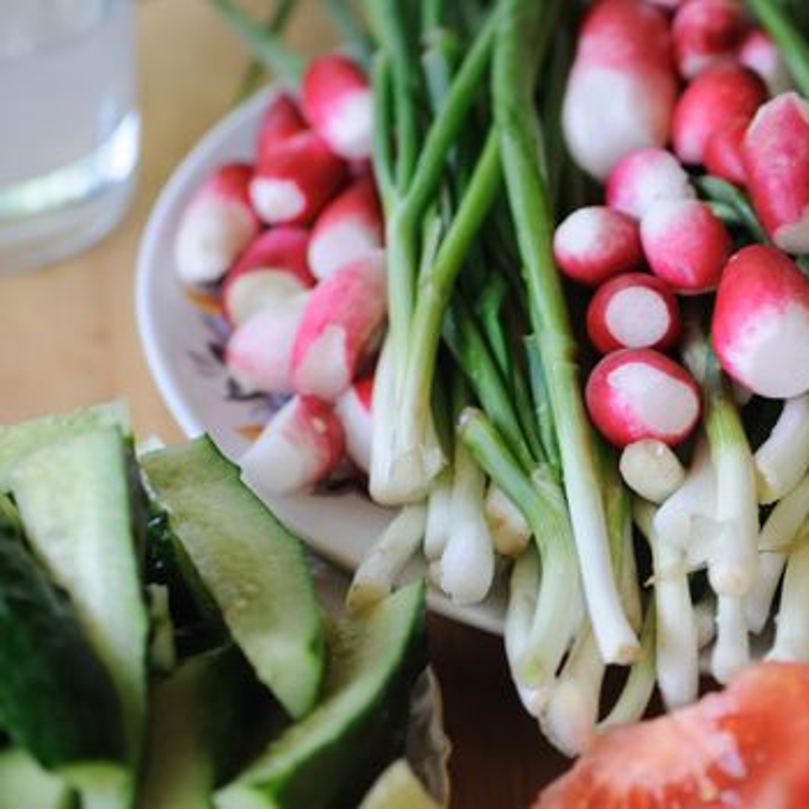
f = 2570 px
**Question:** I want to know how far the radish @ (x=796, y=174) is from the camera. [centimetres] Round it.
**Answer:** 66

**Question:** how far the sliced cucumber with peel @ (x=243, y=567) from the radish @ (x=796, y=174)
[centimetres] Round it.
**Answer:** 18

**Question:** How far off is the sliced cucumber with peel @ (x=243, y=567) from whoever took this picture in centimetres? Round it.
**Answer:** 58

